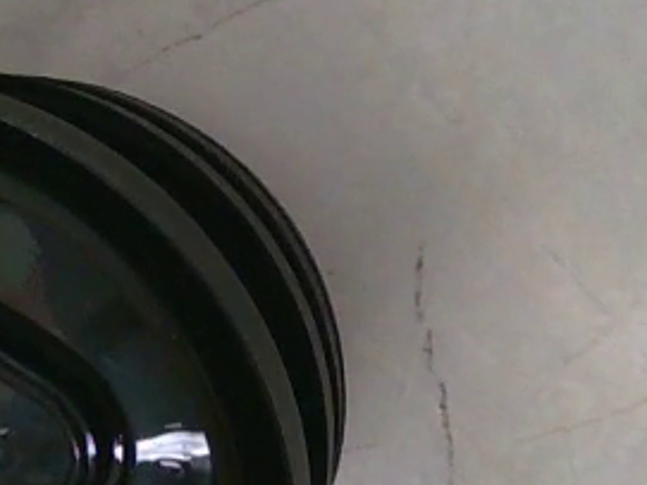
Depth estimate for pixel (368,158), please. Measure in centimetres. 15.1
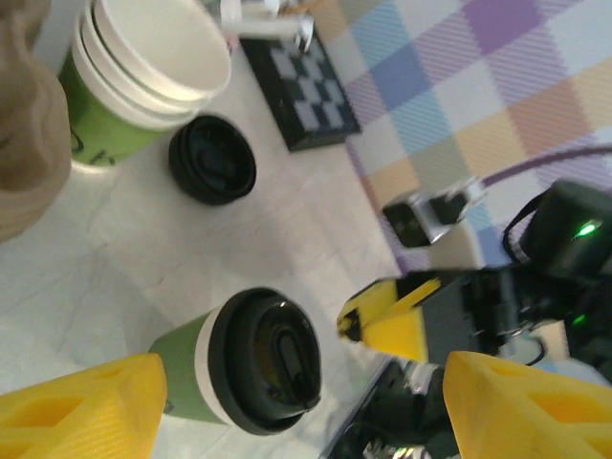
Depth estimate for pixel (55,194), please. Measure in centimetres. 19.9
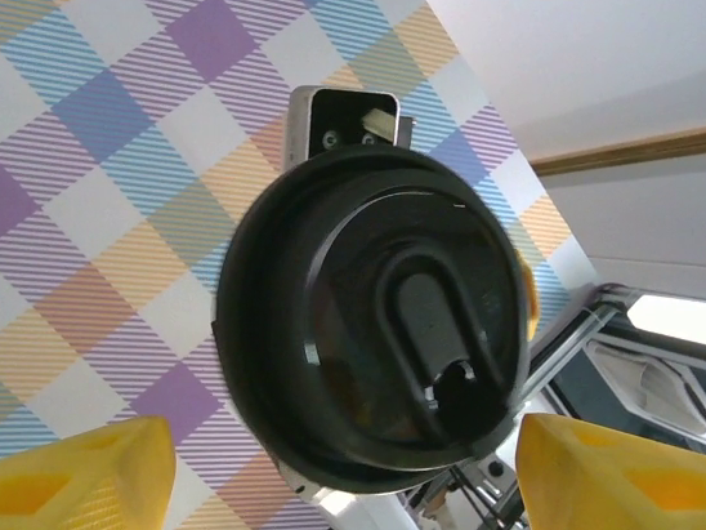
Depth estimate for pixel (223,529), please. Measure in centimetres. 72.5
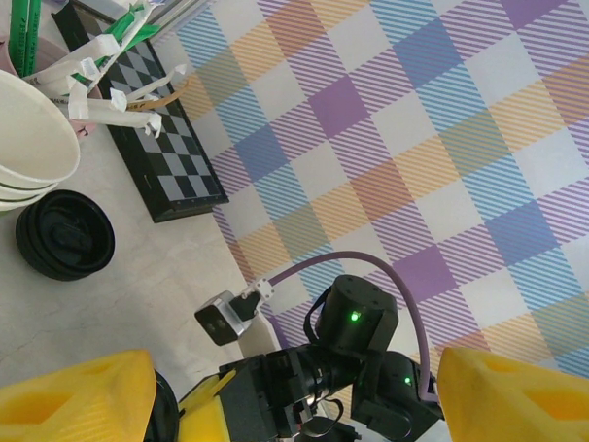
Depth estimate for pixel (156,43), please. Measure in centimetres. 80.3
